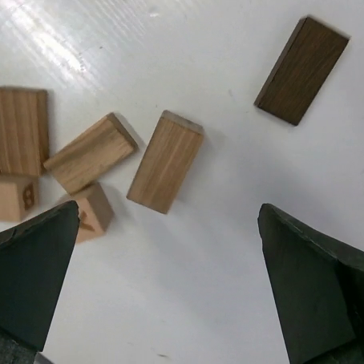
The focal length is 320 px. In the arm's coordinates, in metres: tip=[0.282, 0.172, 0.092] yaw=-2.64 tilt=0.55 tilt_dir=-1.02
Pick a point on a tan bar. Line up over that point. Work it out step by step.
Tan bar: pixel (165, 162)
Where the gripper would land: (173, 172)
Error right in the image ≈ -0.005 m
Error up in the image ≈ 0.006 m
Image right, in the arm's axes = (cos(yaw), sin(yaw)) = (cos(-2.64), sin(-2.64)) = (-0.877, -0.481)
Image up, in the arm's axes = (-sin(yaw), cos(yaw)) = (0.481, -0.877)
Move = error right * image right + error up * image up = -0.005 * (-0.877, -0.481) + 0.006 * (0.481, -0.877) = (0.007, -0.003) m
Target = tip + move = (0.282, 0.172) + (0.007, -0.003) = (0.289, 0.169) m
Length of the move = sqrt(0.007^2 + (-0.003)^2) = 0.008 m
Lined up already (within 0.02 m)? 0.008 < 0.02, so yes
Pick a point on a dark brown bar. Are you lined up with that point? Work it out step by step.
Dark brown bar: pixel (302, 69)
Where the gripper would land: (173, 172)
Error right in the image ≈ 0.078 m
Error up in the image ≈ 0.061 m
Image right, in the arm's axes = (cos(yaw), sin(yaw)) = (cos(-2.64), sin(-2.64)) = (-0.877, -0.481)
Image up, in the arm's axes = (-sin(yaw), cos(yaw)) = (0.481, -0.877)
Move = error right * image right + error up * image up = 0.078 * (-0.877, -0.481) + 0.061 * (0.481, -0.877) = (-0.039, -0.091) m
Target = tip + move = (0.282, 0.172) + (-0.039, -0.091) = (0.243, 0.081) m
Length of the move = sqrt((-0.039)^2 + (-0.091)^2) = 0.099 m
Lined up (within 0.02 m)? 0.099 >= 0.02, so no
